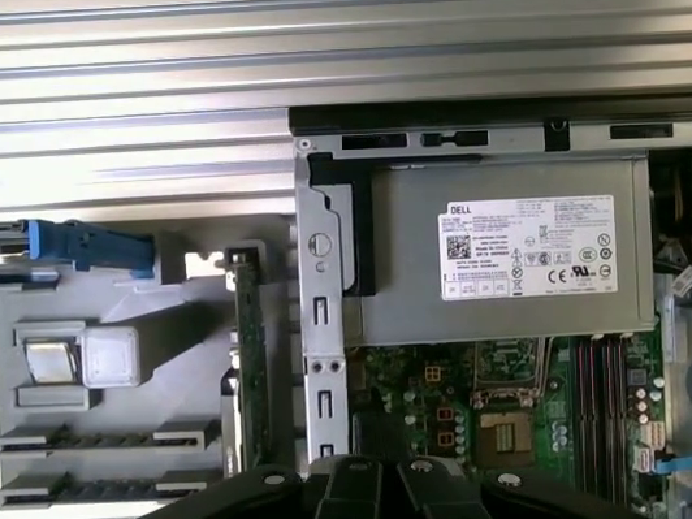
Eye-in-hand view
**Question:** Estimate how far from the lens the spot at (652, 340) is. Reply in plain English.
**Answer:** The depth is 15 inches.

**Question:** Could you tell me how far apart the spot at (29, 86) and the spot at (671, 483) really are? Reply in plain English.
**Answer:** Around 22 inches.

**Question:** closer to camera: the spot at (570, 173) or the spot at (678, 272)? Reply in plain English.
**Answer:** The nearer one is the spot at (570, 173).

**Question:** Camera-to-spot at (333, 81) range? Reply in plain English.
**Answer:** It's 15 inches away.

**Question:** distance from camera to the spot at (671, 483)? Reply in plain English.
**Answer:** About 15 inches.

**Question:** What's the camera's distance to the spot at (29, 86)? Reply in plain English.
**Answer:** I'd estimate 15 inches.

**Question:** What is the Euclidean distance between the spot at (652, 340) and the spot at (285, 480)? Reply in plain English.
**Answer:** My estimate is 14 inches.

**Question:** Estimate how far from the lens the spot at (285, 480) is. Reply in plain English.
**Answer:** The camera is 4 inches from the spot at (285, 480).

